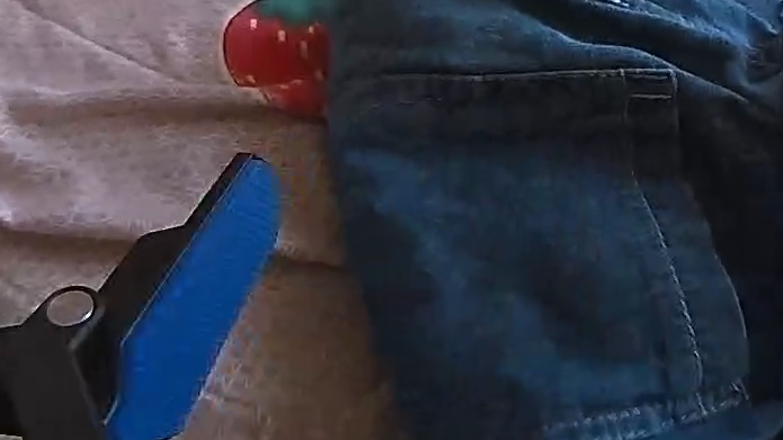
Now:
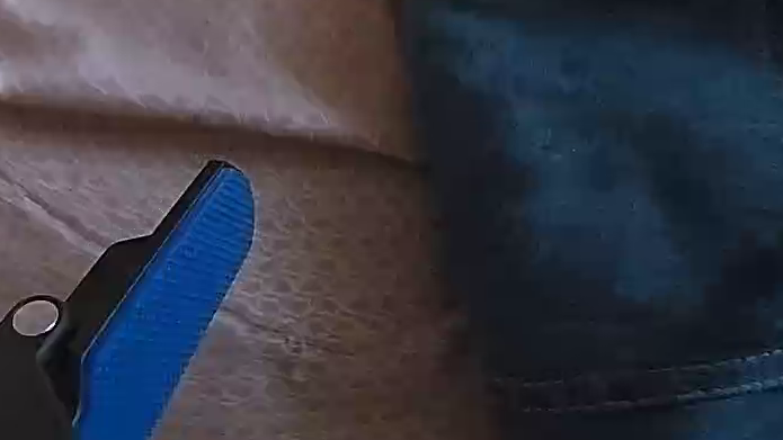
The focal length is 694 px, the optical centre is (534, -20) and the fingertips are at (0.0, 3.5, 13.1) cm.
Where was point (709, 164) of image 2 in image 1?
[579, 269]
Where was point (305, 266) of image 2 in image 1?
[266, 353]
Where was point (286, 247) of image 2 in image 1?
[250, 338]
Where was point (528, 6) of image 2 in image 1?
[427, 146]
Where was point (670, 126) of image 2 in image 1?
[547, 239]
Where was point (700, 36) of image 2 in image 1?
[571, 162]
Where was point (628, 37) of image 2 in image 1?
[510, 167]
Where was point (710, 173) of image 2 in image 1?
[579, 276]
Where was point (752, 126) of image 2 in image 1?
[615, 234]
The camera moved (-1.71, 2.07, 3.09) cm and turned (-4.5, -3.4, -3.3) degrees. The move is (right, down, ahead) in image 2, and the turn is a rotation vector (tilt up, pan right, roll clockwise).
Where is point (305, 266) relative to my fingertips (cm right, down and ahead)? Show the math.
Match in image 1: (266, 353)
Lens distortion: too large to triangulate
Depth ≈ 12.3 cm
Right of the camera ≈ -4.5 cm
Down from the camera ≈ 5.6 cm
From the fingertips = (right, down, depth) − fingertips = (-4.5, 5.6, 12.3) − (0.0, 3.5, 13.1) = (-4.5, 2.1, -0.8) cm
Between the fingers? no
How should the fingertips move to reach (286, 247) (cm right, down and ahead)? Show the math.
Match in image 1: (250, 338)
Lens distortion: too large to triangulate
Depth ≈ 12.4 cm
Right of the camera ≈ -4.9 cm
Down from the camera ≈ 5.3 cm
From the fingertips = (right, down, depth) − fingertips = (-4.9, 5.3, 12.4) − (0.0, 3.5, 13.1) = (-4.9, 1.8, -0.7) cm
Between the fingers? maybe
